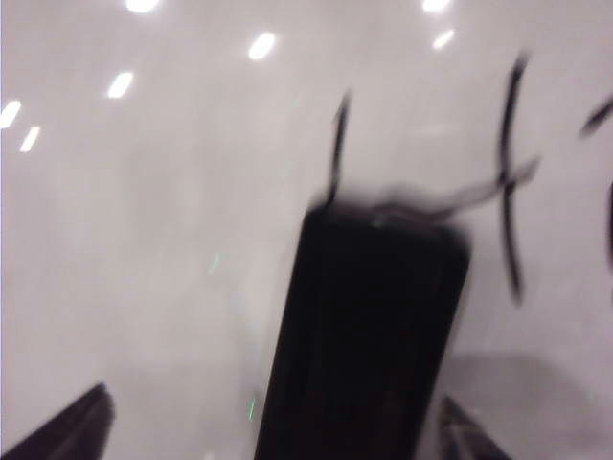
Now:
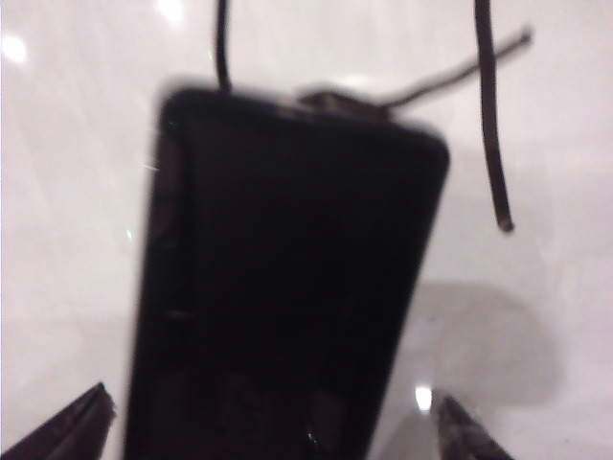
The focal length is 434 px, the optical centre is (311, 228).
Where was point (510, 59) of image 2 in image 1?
[517, 190]
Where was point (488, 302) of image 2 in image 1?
[506, 353]
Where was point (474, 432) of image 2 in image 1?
on the gripper
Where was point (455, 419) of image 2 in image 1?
on the gripper
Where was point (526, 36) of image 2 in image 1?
[528, 176]
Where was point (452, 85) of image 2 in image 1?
[477, 204]
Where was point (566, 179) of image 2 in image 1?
[560, 270]
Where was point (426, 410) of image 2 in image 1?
hidden
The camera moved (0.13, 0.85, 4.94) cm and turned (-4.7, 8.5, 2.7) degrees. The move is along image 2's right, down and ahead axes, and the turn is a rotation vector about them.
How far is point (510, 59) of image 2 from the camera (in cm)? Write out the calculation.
In image 1: (517, 190)
Lens distortion: small
Corrected for the turn = (517, 190) rotated by (4.7, -8.5, -2.7) degrees = (442, 149)
Shift in y = 149 − 59 = 90 px
Pixels from centre = 149 − 228 = -79 px
Depth = (focal length × move down − pixels from centre × move ahead) ÷ shift = (434 × 0.85 − (-79) × 4.94) ÷ 90 = (368.9 − (-390.26)) ÷ 90 = 759.16 ÷ 90 = 8.4 cm
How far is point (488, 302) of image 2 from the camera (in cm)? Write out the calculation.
In image 1: (506, 353)
Lens distortion: small
Corrected for the turn = (506, 353) rotated by (4.7, -8.5, -2.7) degrees = (435, 303)
Shift in x = 435 − 488 = -53 px
Pixels from centre = 435 − 311 = 124 px
Depth = (focal length × move right − pixels from centre × move ahead) ÷ shift = (434 × 0.13 − 124 × 4.94) ÷ (-53) = (56.42 − 612.56) ÷ (-53) = -556.14 ÷ (-53) = 10.5 cm
